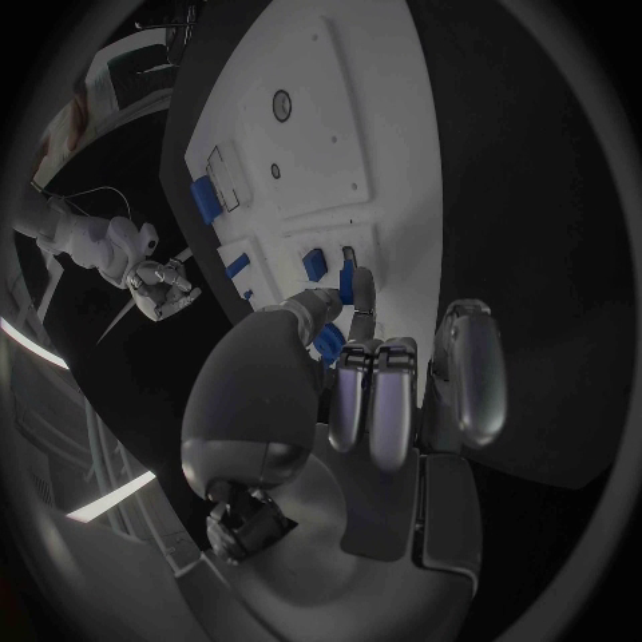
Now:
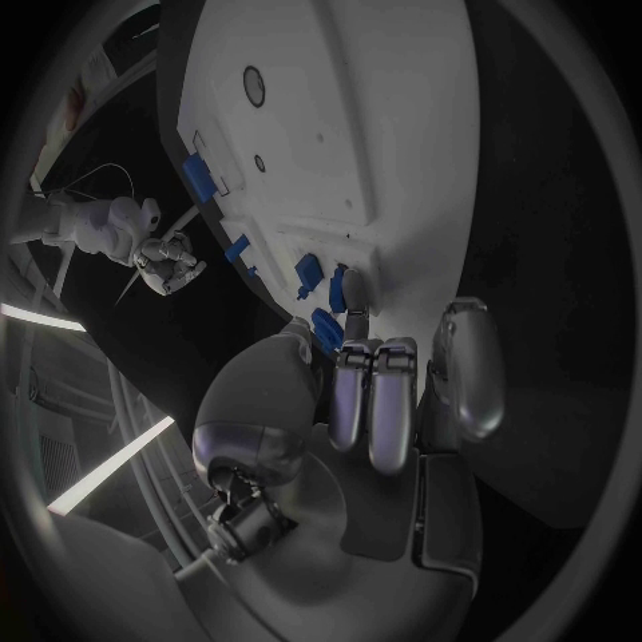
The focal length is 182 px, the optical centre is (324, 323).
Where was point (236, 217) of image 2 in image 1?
[235, 239]
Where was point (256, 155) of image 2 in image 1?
[273, 164]
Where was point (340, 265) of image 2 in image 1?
[345, 250]
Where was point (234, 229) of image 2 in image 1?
[234, 250]
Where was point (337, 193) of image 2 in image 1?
[345, 179]
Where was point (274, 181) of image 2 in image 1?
[288, 184]
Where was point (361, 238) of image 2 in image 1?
[363, 221]
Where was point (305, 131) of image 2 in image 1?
[322, 136]
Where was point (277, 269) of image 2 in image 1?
[275, 287]
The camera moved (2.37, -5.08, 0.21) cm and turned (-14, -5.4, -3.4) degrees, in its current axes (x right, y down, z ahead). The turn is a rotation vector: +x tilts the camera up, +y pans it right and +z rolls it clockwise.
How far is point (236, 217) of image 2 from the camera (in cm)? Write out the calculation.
In image 1: (235, 239)
Lens distortion: too large to triangulate
Estimated depth ≈ 24.5 cm
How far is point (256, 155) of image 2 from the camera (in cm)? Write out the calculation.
In image 1: (273, 164)
Lens distortion: too large to triangulate
Estimated depth ≈ 11.0 cm
